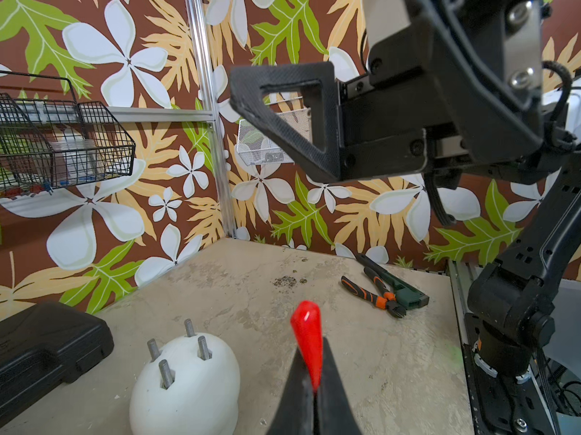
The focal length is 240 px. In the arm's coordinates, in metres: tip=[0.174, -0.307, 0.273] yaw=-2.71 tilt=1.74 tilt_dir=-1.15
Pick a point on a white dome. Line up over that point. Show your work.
White dome: pixel (188, 387)
Going straight down, the gripper lands: below the image
Gap right in the image ≈ -0.138 m
Gap up in the image ≈ 0.117 m
Image right, in the arm's axes = (cos(yaw), sin(yaw)) = (cos(-2.71), sin(-2.71)) = (-0.908, -0.418)
Image up, in the arm's axes = (-sin(yaw), cos(yaw)) = (0.418, -0.908)
Move = gap right × image right + gap up × image up = -0.138 × (-0.908, -0.418) + 0.117 × (0.418, -0.908) = (0.174, -0.049) m
New position = tip + move = (0.174, -0.307) + (0.174, -0.049) = (0.348, -0.356) m
Distance to move = √(0.174² + (-0.049)²) = 0.181 m
Lined up to begin with (within 0.02 m)? 0.181 ≥ 0.02, so no
